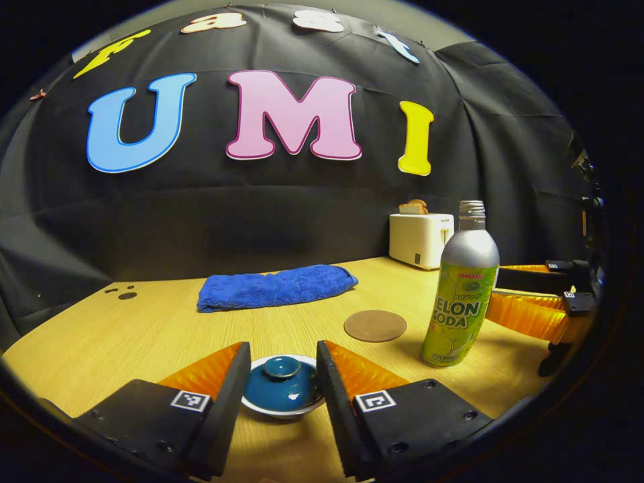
The point at [218, 347] and the point at [464, 210]: which of them is farther from the lens? Reply in plain English.
Answer:
The point at [218, 347], by depth.
Find the distance between the point at [150, 380] and the camera. Reply in plain English.
Answer:
12.9cm or so.
Determine the distance from the point at [218, 347] to the point at [363, 301]. Reply in plain English.
Answer:
Close to 27.5cm.
From this vantage point, how far off is the point at [229, 117]? Reply in plain English.
Answer:
45.1cm.
how far apart the point at [150, 380] and the point at [379, 380]
Reply in plain English.
Answer:
Roughly 23.6cm in a straight line.
What's farther from the viewpoint: the point at [363, 301] or the point at [379, 380]? Reply in plain English.
Answer:
It's the point at [363, 301].
I want to know how far the point at [134, 263] is from the camera. Reply in plain English.
Answer:
46.0cm, roughly.
